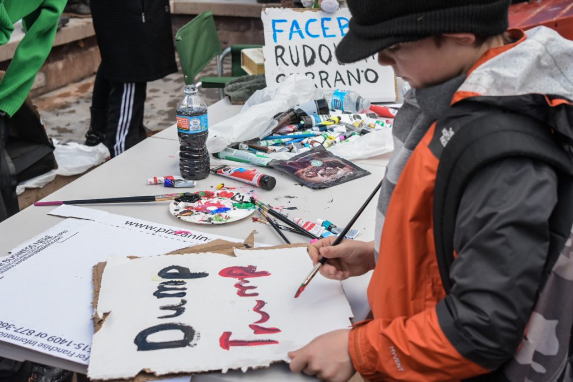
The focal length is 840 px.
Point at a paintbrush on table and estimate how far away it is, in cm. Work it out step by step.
Location: (124, 199)
Edge pixels: (33, 204), (198, 196)
Apparent size = √((198 - 33)² + (204 - 196)²) = 165 px
Real size ≈ 31.3 cm
Distance from the camera = focal length · real size / apparent size = 840 · 31.3 / 165 = 159.3 cm
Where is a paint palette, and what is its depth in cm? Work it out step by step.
Location: (212, 207)
Edge pixels: (169, 211), (254, 205)
Apparent size = √((254 - 169)² + (211 - 205)²) = 85 px
Real size ≈ 15.8 cm
Distance from the camera = focal length · real size / apparent size = 840 · 15.8 / 85 = 156.1 cm
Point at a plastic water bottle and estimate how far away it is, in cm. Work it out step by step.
Location: (192, 135)
Edge pixels: (190, 85), (195, 180)
Apparent size = √((195 - 190)² + (180 - 85)²) = 95 px
Real size ≈ 19.1 cm
Distance from the camera = focal length · real size / apparent size = 840 · 19.1 / 95 = 168.9 cm
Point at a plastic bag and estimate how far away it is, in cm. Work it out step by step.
Location: (261, 112)
Edge pixels: (207, 147), (311, 80)
Apparent size = √((311 - 207)² + (147 - 80)²) = 124 px
Real size ≈ 28.2 cm
Distance from the camera = focal length · real size / apparent size = 840 · 28.2 / 124 = 191.0 cm
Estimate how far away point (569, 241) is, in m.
1.10
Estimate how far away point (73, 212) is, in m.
1.56
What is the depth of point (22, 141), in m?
2.19
